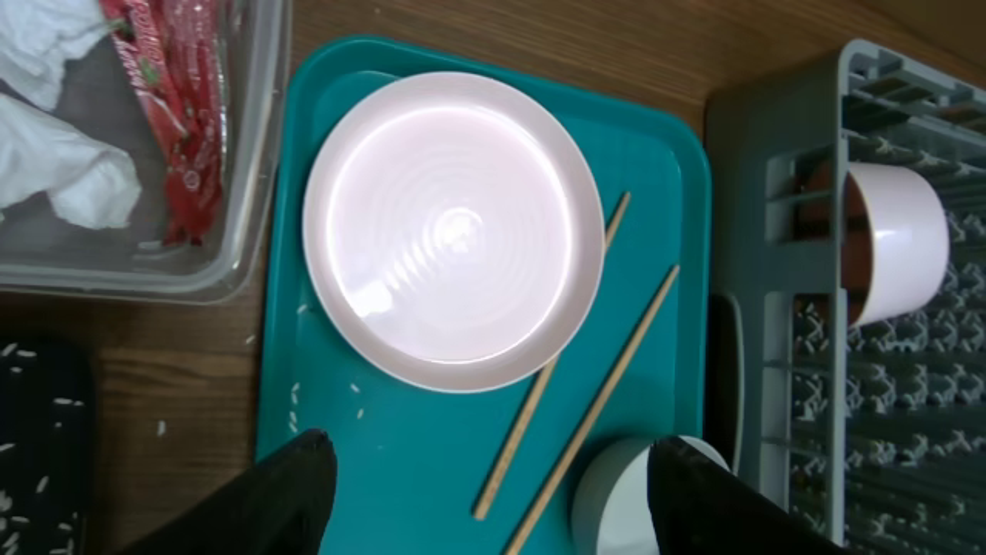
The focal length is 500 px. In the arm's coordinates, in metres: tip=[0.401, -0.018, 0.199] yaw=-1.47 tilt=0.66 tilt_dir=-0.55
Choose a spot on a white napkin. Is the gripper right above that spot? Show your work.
White napkin: at (59, 162)
Going straight down, the gripper lands at: (338, 354)
Error right in the image ≈ -0.113 m
Error up in the image ≈ 0.083 m
Image right, in the arm's axes = (cos(yaw), sin(yaw)) = (cos(-1.47), sin(-1.47)) = (0.101, -0.995)
Image up, in the arm's axes = (-sin(yaw), cos(yaw)) = (0.995, 0.101)
Move = error right × image right + error up × image up = -0.113 × (0.101, -0.995) + 0.083 × (0.995, 0.101) = (0.071, 0.121) m
Goal = tip + move = (0.401, -0.018) + (0.071, 0.121) = (0.472, 0.103) m
Length of the move = √(0.071² + 0.121²) = 0.140 m
Lined up (within 0.02 m)? 0.140 ≥ 0.02, so no
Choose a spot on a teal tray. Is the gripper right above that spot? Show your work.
Teal tray: at (419, 447)
Going straight down, the gripper lands at: (338, 354)
Error right in the image ≈ 0.048 m
Error up in the image ≈ -0.056 m
Image right, in the arm's axes = (cos(yaw), sin(yaw)) = (cos(-1.47), sin(-1.47)) = (0.101, -0.995)
Image up, in the arm's axes = (-sin(yaw), cos(yaw)) = (0.995, 0.101)
Move = error right × image right + error up × image up = 0.048 × (0.101, -0.995) + (-0.056) × (0.995, 0.101) = (-0.051, -0.053) m
Goal = tip + move = (0.401, -0.018) + (-0.051, -0.053) = (0.350, -0.071) m
Length of the move = √((-0.051)² + (-0.053)²) = 0.074 m
Lined up (within 0.02 m)? 0.074 ≥ 0.02, so no
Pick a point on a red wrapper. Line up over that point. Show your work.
Red wrapper: at (165, 37)
Going straight down, the gripper lands at: (338, 354)
Error right in the image ≈ -0.083 m
Error up in the image ≈ 0.149 m
Image right, in the arm's axes = (cos(yaw), sin(yaw)) = (cos(-1.47), sin(-1.47)) = (0.101, -0.995)
Image up, in the arm's axes = (-sin(yaw), cos(yaw)) = (0.995, 0.101)
Move = error right × image right + error up × image up = -0.083 × (0.101, -0.995) + 0.149 × (0.995, 0.101) = (0.140, 0.098) m
Goal = tip + move = (0.401, -0.018) + (0.140, 0.098) = (0.541, 0.080) m
Length of the move = √(0.140² + 0.098²) = 0.171 m
Lined up already (within 0.02 m)? 0.171 ≥ 0.02, so no
